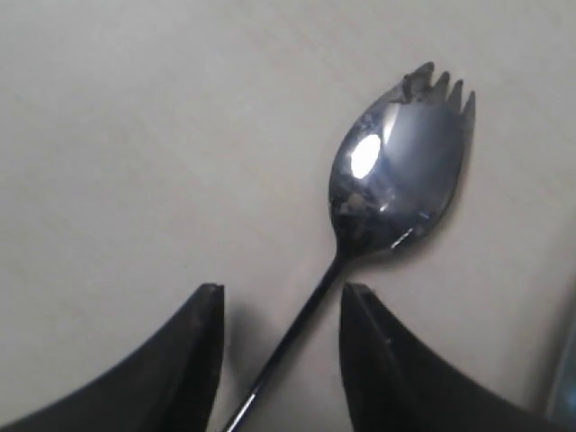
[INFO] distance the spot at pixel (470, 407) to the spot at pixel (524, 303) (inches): 3.3
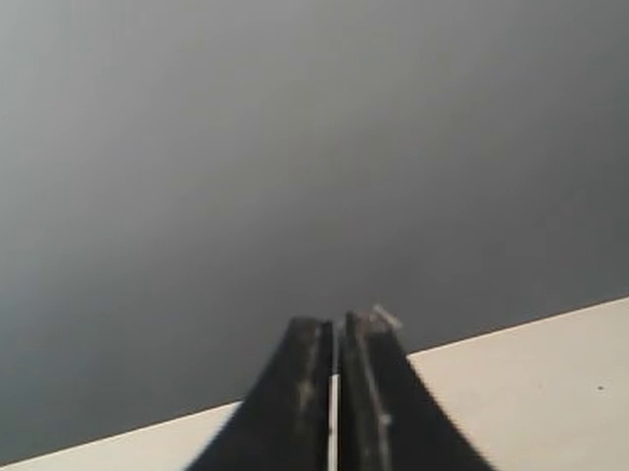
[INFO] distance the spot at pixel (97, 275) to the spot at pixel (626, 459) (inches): 24.0
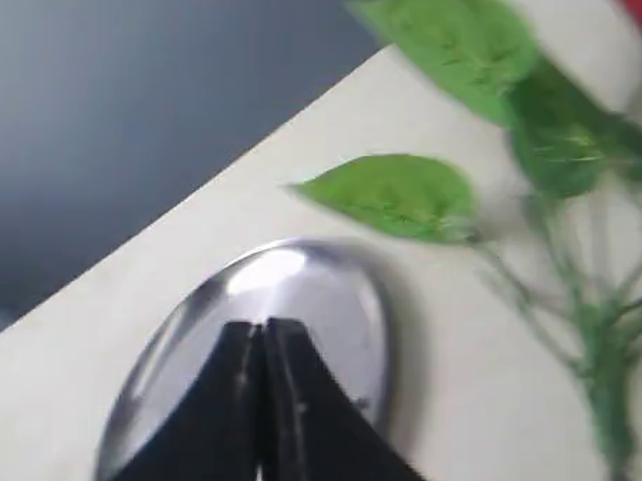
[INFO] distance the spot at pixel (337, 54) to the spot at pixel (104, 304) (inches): 17.6
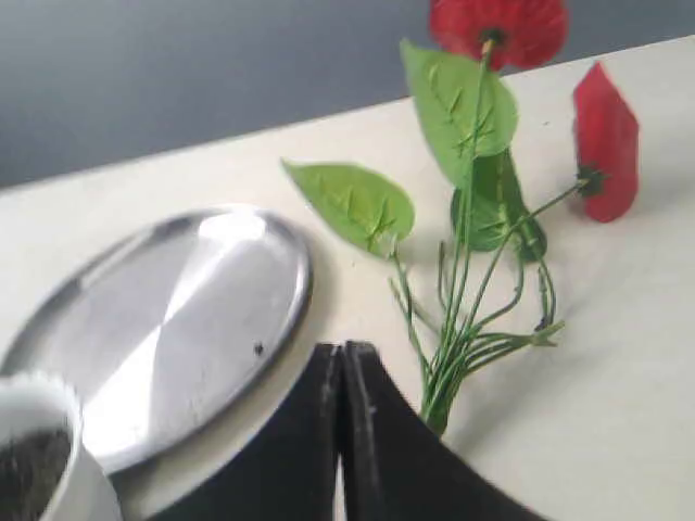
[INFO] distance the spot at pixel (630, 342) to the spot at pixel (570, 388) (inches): 1.8
